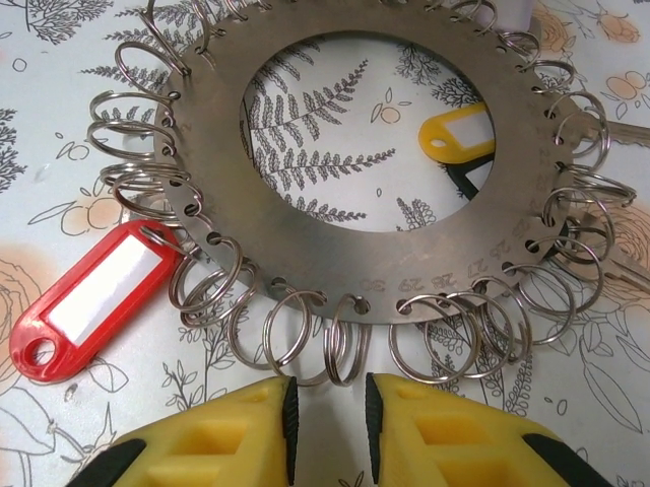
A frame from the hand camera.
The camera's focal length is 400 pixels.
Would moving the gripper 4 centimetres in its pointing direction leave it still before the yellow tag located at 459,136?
Yes
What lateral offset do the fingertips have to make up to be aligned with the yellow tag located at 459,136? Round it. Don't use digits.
Right: five centimetres
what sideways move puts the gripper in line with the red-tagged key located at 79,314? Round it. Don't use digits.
Left: seven centimetres
